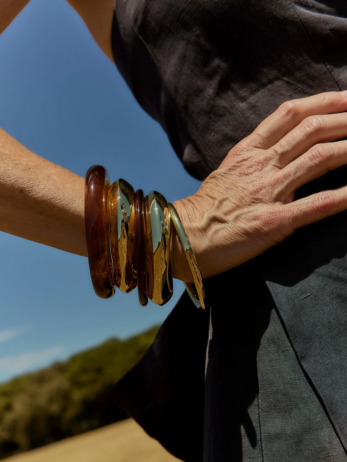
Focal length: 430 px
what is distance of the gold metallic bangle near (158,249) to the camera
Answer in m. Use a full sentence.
In camera coordinates, the gold metallic bangle near (158,249) has a depth of 0.281 metres.
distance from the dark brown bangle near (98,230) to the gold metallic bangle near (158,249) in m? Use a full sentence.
distance from the dark brown bangle near (98,230) to the gold metallic bangle near (158,249) is roughly 0.041 metres
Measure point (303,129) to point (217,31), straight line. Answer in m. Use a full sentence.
As the crow flies, point (303,129) to point (217,31) is 0.099 metres.
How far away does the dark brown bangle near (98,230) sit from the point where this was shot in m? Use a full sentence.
The dark brown bangle near (98,230) is at a depth of 0.279 metres.
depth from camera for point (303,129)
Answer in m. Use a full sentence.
From the viewpoint of this photo, point (303,129) is 0.295 metres away.
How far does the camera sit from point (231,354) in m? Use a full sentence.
The estimated depth of point (231,354) from the camera is 0.307 metres.
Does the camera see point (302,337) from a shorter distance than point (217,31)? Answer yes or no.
Yes.
